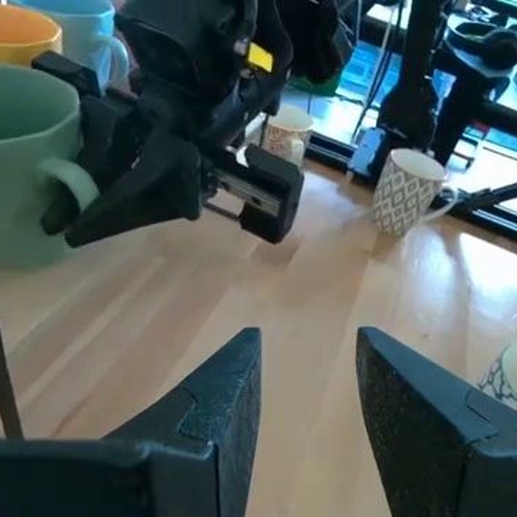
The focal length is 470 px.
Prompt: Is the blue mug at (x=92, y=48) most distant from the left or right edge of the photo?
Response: right

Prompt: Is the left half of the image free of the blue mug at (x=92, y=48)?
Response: no

